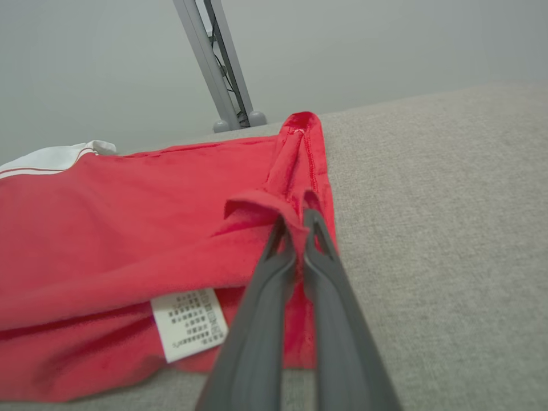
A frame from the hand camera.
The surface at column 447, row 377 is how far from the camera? 103mm.
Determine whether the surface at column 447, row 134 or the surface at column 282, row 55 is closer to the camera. The surface at column 447, row 134.
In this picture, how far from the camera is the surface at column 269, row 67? 582mm.
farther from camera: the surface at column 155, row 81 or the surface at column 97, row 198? The surface at column 155, row 81.
